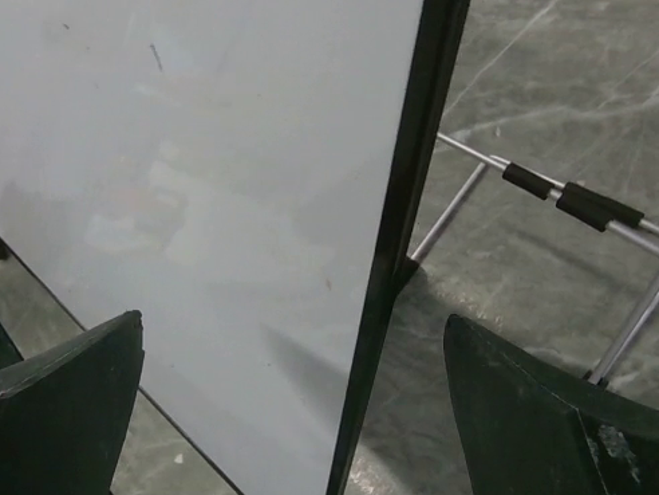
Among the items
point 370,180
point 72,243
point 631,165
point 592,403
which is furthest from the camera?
point 631,165

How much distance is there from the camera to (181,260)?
0.186m

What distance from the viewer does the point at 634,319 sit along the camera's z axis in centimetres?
33.2

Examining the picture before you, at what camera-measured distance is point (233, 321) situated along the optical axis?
0.179m

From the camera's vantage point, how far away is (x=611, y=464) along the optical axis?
0.068 meters

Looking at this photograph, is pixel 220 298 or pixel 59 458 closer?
pixel 59 458

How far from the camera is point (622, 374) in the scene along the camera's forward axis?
1.069 ft

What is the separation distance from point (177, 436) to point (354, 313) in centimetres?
39.3

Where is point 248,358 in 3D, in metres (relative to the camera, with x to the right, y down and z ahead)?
(-0.029, 0.039, 0.184)

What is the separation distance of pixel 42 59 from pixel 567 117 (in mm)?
353

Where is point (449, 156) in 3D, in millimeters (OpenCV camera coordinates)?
(97, -74, 434)

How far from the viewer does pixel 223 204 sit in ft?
0.486

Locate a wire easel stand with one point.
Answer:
[571,208]

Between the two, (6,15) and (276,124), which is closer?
(276,124)

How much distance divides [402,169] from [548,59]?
38.1cm

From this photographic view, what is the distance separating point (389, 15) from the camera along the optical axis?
8.8 cm

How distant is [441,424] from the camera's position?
36.4 cm

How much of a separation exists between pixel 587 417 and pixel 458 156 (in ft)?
1.213
